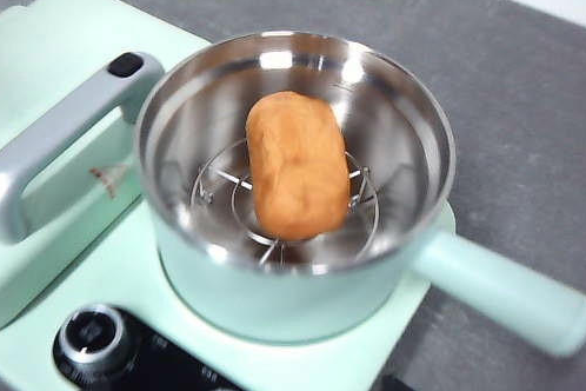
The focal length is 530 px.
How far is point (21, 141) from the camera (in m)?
0.275
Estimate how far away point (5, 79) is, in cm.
35.8
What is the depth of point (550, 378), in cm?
34.7
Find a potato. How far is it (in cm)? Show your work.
Position in the image: (295, 143)
Opposite edges: (251, 170), (345, 158)
Size in the image = sqrt((345 - 251)^2 + (170 - 158)^2) = 95 px
Real size: about 4.8 cm
Depth = focal length * real size / size in the image = 530 * 4.8 / 95 = 26.8 cm
